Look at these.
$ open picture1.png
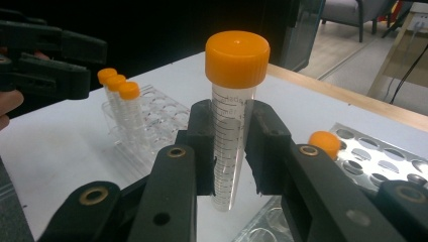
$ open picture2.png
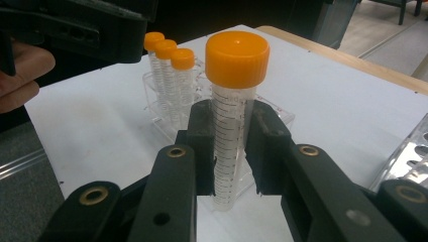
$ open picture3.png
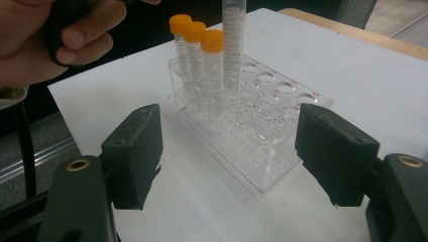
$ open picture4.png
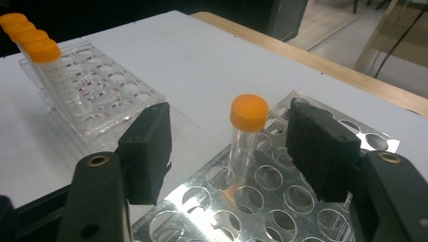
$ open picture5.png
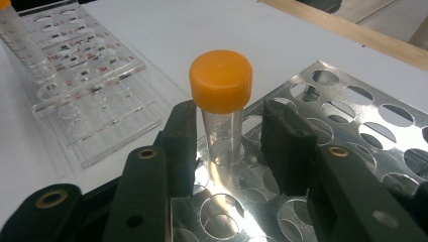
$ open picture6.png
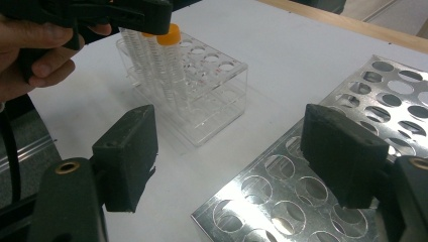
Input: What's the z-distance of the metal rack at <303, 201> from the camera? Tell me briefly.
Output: It's 5.1 inches away.
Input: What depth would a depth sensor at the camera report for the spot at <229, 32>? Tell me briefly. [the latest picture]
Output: It's 16.9 inches away.
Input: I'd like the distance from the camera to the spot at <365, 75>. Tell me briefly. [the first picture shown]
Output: Close to 84.9 inches.
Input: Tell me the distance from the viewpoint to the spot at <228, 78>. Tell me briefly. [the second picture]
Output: Roughly 2.5 inches from the viewpoint.
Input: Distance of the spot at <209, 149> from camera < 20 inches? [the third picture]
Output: yes
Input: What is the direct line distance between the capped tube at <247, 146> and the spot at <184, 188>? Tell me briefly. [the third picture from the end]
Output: Somewhere around 1.9 inches.
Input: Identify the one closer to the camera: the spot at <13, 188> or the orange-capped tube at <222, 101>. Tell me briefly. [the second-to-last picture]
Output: The orange-capped tube at <222, 101>, I think.
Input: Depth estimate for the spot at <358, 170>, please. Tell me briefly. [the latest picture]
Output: Its depth is about 2.8 inches.
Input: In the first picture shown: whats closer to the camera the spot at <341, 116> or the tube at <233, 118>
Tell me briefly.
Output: The tube at <233, 118> is closer.
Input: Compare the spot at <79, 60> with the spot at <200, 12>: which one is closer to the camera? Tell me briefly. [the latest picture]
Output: I'd say the spot at <79, 60>.
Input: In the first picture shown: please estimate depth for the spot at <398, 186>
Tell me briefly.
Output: 2.3 inches.
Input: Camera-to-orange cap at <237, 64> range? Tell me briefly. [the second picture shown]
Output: Looks like 2.3 inches.
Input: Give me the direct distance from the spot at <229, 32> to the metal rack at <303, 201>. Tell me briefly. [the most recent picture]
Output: They're about 14.6 inches apart.
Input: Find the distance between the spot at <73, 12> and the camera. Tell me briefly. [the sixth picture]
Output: It's roughly 5.3 inches from the lens.
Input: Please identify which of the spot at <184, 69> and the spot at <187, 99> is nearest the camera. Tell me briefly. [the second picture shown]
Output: I'd say the spot at <184, 69>.
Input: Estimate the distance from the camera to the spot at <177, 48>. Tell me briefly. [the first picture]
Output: Depth: 41.6 inches.
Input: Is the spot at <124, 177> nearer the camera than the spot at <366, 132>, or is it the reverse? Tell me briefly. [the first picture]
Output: Going with the spot at <124, 177>.
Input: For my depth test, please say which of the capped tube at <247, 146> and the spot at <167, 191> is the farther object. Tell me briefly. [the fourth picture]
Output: The spot at <167, 191> sits farther back.
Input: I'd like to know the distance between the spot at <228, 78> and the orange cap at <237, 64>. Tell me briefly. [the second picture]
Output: About 0.2 inches.
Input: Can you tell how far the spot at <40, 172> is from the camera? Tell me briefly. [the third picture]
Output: It's 40.4 inches away.
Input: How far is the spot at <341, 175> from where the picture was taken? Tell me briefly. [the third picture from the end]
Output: Depth: 3.0 inches.
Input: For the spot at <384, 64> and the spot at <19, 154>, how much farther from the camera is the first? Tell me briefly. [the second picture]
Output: Around 32.7 inches deeper.
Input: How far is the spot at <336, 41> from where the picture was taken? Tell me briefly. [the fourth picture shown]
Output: Somewhere near 86.0 inches.
